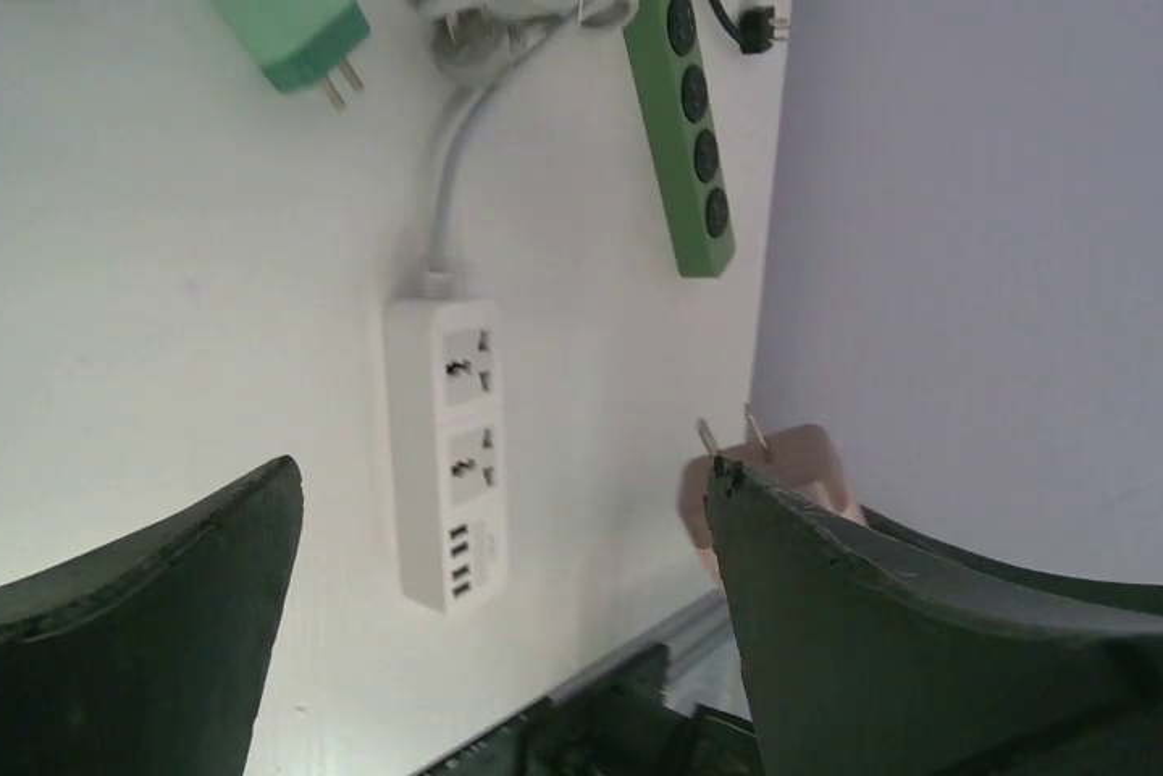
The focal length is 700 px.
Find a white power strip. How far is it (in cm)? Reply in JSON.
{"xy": [443, 359], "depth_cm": 31.7}
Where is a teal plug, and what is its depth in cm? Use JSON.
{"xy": [299, 36], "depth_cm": 24.5}
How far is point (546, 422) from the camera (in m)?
0.438
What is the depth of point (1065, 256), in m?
0.578
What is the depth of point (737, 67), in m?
0.585
